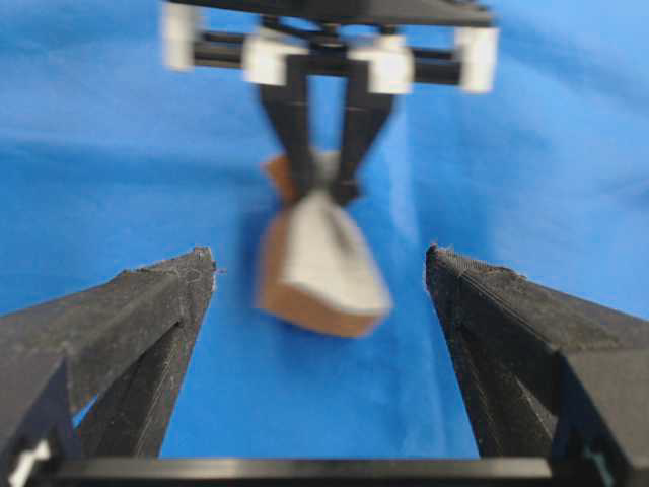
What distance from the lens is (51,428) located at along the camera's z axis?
9.0 cm

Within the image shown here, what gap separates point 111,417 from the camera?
12.8 cm

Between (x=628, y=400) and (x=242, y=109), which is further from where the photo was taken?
(x=242, y=109)

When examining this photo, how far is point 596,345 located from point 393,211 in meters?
0.27

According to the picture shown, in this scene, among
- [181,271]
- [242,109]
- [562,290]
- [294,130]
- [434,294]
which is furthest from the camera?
[242,109]

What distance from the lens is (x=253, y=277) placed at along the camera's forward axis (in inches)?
13.50

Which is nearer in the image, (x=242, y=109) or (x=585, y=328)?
(x=585, y=328)

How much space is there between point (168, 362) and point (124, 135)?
264 mm

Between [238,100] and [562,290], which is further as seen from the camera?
[238,100]

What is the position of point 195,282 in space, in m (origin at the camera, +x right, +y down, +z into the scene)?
(-0.028, 0.010, 0.150)

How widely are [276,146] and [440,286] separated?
23.9 cm

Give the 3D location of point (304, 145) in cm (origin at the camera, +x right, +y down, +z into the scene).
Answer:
(-0.4, -4.1, 28.2)

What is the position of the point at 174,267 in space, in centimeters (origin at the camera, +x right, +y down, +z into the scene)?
(-3.1, 0.6, 14.3)

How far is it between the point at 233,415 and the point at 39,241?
0.459ft

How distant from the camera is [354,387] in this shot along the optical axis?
32.0cm

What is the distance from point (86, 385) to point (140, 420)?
34mm

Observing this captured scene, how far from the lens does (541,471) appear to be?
0.09 metres

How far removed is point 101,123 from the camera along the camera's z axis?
0.38 meters

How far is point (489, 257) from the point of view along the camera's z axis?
0.36 meters

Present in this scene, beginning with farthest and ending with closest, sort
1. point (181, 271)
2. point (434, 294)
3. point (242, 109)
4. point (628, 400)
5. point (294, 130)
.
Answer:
point (242, 109) → point (294, 130) → point (434, 294) → point (181, 271) → point (628, 400)

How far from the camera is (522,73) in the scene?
414 mm

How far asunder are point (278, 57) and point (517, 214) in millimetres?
182

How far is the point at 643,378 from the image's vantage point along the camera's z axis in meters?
0.09
